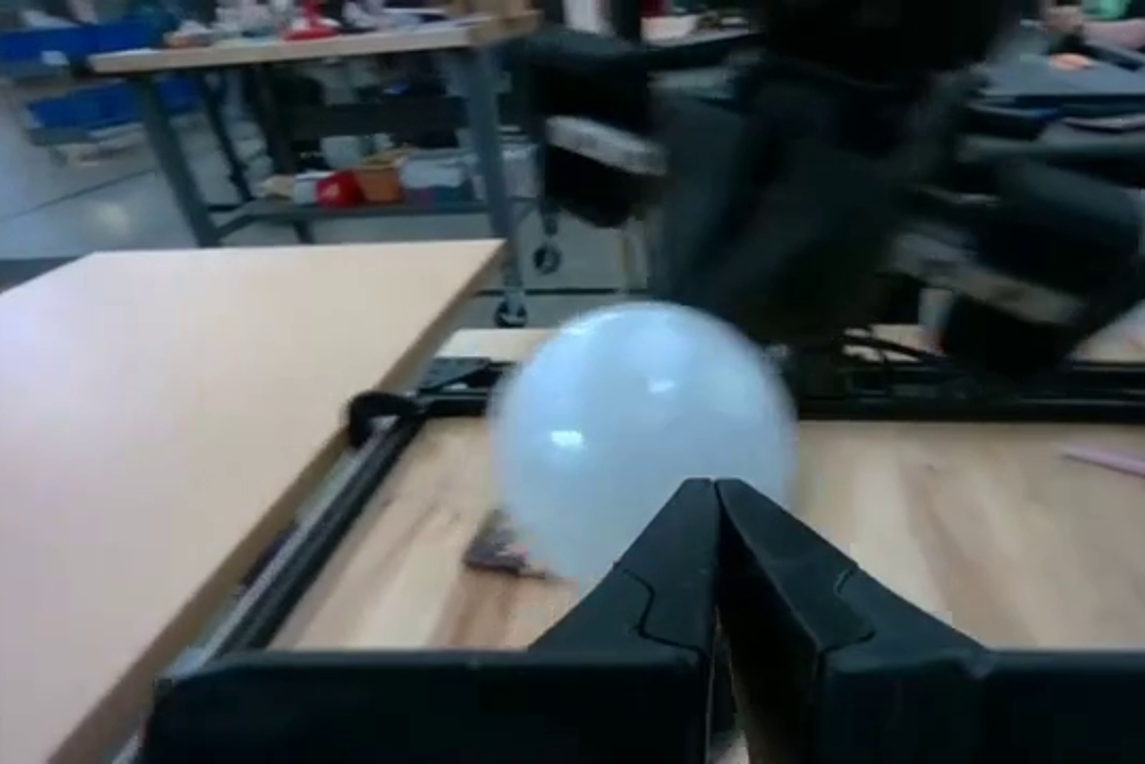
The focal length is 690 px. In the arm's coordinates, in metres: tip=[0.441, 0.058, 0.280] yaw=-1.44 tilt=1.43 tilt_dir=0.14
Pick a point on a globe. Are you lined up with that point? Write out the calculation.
Globe: pixel (643, 427)
Going straight down, the gripper lands: below the image
Error right in the image: about -0.012 m
Error up in the image: about 0.020 m
Image right, in the arm's axes = (cos(yaw), sin(yaw)) = (cos(-1.44), sin(-1.44)) = (0.130, -0.991)
Image up, in the arm's axes = (-sin(yaw), cos(yaw)) = (0.991, 0.130)
Move = error right * image right + error up * image up = -0.012 * (0.130, -0.991) + 0.020 * (0.991, 0.130) = (0.018, 0.014) m
New position = tip + move = (0.441, 0.058) + (0.018, 0.014) = (0.459, 0.072) m
Length of the move = sqrt(0.018^2 + 0.014^2) = 0.023 m
Lined up (within 0.02 m)? 0.023 >= 0.02, so no
